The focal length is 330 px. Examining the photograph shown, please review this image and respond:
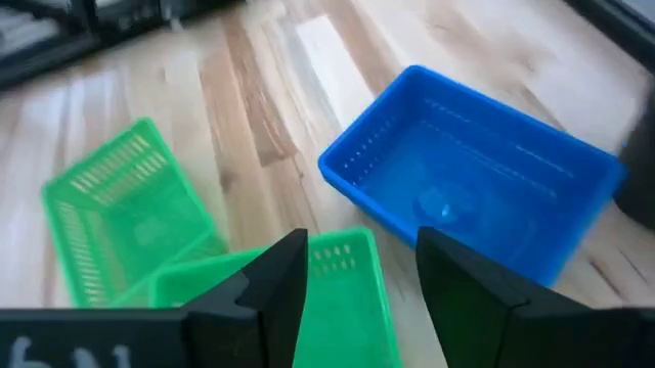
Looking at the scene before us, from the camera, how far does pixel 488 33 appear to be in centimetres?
37.1

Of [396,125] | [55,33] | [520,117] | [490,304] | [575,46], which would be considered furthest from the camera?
[55,33]

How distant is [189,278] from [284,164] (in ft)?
0.47

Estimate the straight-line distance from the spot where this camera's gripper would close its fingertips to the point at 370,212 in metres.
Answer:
0.12

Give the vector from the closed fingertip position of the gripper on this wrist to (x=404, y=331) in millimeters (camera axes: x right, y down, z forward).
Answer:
(45, 89, 133)

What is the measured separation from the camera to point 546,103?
0.31m

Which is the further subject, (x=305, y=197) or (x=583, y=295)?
(x=305, y=197)

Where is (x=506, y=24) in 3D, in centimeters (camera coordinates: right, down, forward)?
(20.1, -18.4, 37.2)

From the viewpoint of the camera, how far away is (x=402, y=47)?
0.39 meters

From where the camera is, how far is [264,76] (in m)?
0.41

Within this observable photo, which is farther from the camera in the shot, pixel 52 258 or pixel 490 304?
pixel 52 258

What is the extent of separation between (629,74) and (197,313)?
42.0 cm

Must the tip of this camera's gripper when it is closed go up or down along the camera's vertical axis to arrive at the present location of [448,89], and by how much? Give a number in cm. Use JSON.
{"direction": "up", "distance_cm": 9.2}

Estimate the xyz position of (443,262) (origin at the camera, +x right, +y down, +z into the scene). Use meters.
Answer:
(0.029, 0.019, 0.083)

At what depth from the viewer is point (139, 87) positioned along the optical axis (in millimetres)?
450

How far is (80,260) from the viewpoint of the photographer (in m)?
0.28

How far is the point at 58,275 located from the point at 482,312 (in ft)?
1.32

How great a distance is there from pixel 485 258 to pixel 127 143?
0.34 m

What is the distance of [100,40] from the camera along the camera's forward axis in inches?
19.61

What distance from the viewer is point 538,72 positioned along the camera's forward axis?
1.086 feet

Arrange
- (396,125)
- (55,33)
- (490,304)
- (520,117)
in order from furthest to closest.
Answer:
(55,33), (396,125), (520,117), (490,304)

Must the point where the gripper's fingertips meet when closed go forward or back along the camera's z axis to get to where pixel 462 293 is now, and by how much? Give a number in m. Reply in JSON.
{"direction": "back", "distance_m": 0.034}

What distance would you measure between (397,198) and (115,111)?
1.278ft

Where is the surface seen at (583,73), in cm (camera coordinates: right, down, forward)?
(24.8, -11.0, 32.0)

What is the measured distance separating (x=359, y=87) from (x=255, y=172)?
0.15 m

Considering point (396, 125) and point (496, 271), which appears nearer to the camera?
point (496, 271)

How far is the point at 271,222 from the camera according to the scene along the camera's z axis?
308mm
